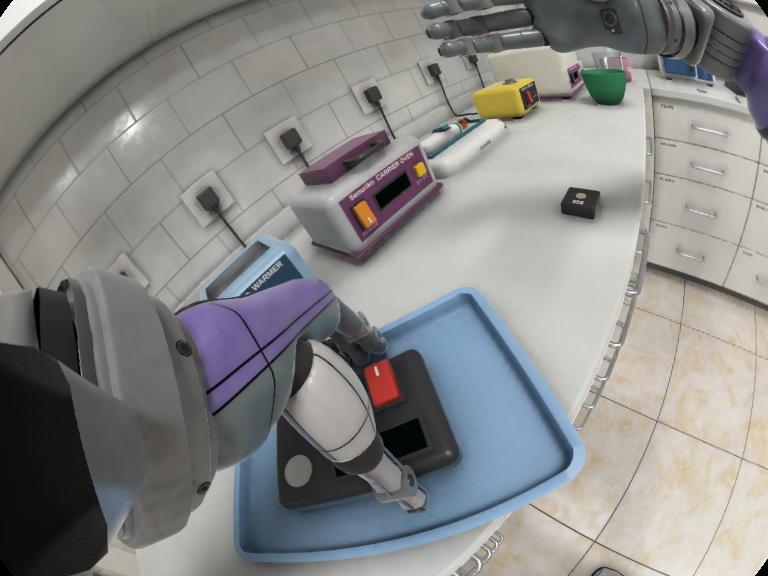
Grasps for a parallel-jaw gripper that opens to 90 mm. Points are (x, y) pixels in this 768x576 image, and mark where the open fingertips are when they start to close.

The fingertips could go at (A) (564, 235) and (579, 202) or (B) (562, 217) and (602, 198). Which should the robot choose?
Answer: B

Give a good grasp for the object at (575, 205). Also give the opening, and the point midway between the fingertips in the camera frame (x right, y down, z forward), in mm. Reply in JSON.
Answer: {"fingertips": [[558, 203], [605, 207]], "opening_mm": 56, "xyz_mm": [217, -90, 249]}

